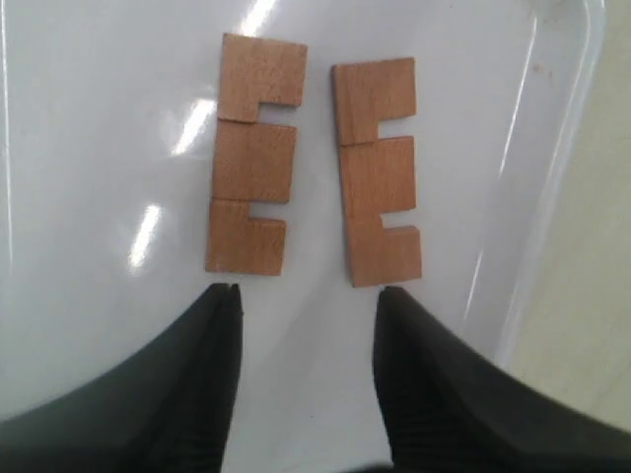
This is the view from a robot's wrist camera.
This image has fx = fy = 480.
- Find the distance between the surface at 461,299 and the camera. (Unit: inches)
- 6.9 inches.
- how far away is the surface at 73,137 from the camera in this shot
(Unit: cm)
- 14.7 centimetres.
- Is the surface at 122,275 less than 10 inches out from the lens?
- Yes.
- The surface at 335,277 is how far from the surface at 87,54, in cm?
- 10.4 centimetres.
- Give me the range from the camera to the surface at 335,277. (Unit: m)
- 0.169 metres.
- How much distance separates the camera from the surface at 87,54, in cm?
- 14.2 centimetres.
